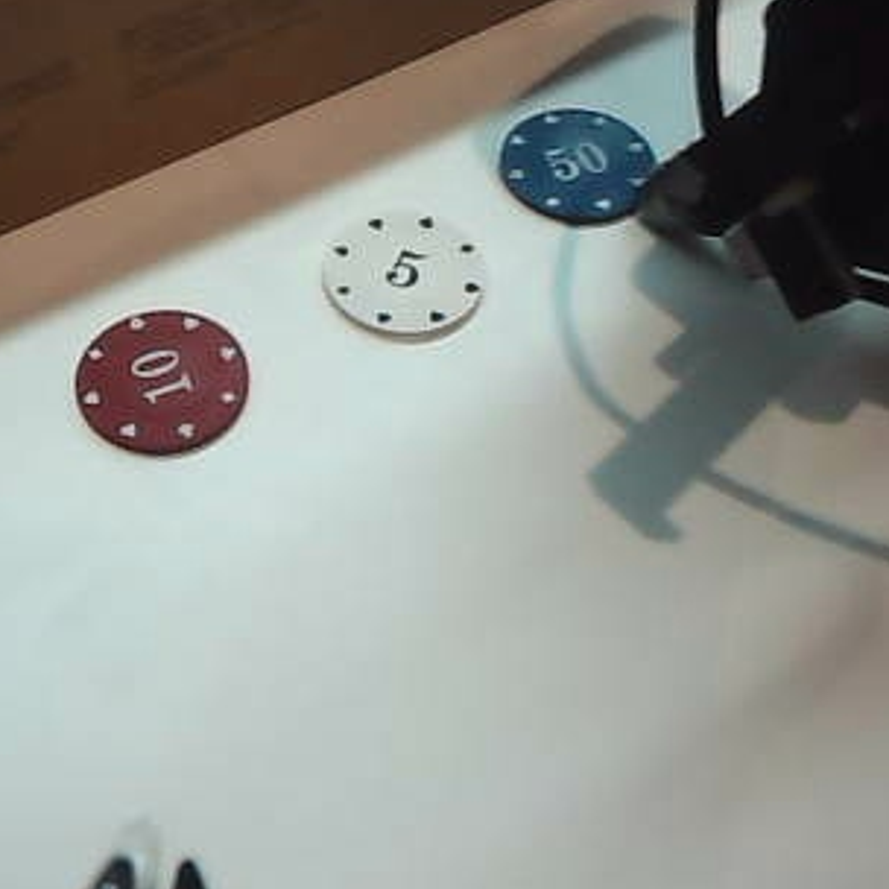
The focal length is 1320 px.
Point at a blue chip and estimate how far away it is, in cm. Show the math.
Pixel: (580, 165)
Edge pixels: (509, 131), (638, 195)
Span in the image = sqrt((638 - 509)^2 + (195 - 131)^2) = 144 px
True span ≈ 3.6 cm
Distance = focal length * true span / span in the image = 1320 * 3.6 / 144 = 33.0 cm
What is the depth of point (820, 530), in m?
0.268
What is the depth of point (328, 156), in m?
0.334
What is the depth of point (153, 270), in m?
0.311
